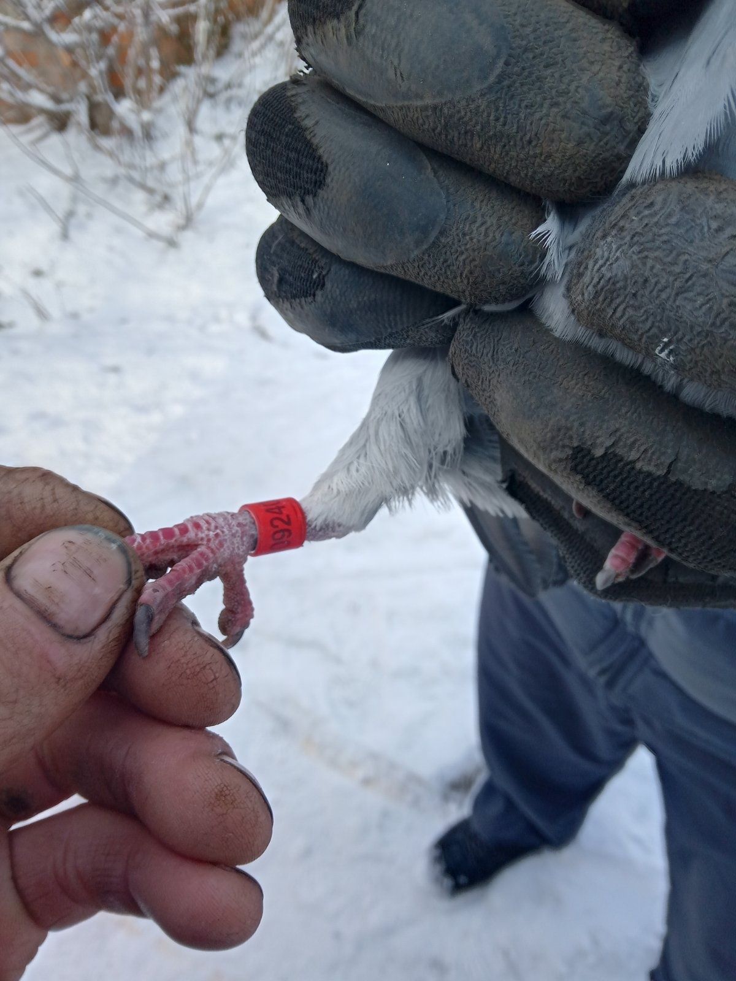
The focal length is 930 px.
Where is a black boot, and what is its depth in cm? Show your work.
Position in the image: (471, 858)
Edge pixels: (432, 863), (543, 847)
Size in pixels = √((543 - 432)² + (863 - 847)²) = 112 px
True size ≈ 17.0 cm
Depth = focal length × true size / size in pixels = 930 × 17.0 / 112 = 141.2 cm
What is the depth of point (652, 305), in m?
0.692
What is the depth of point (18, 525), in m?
0.811
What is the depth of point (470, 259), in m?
0.788
